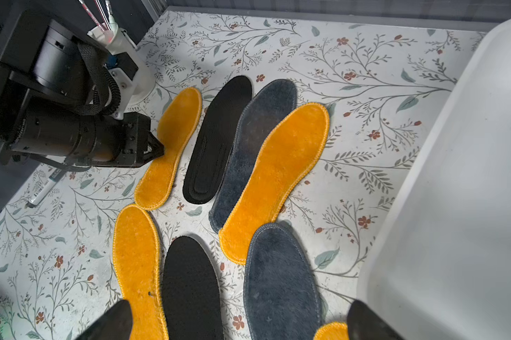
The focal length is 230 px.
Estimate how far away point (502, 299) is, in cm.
20.5
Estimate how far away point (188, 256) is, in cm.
31.6
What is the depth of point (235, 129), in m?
0.377
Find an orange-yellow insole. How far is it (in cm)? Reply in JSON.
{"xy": [292, 146], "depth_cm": 32.8}
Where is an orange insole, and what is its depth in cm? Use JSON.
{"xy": [135, 233], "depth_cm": 36.0}
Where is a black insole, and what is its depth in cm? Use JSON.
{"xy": [216, 136], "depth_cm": 38.7}
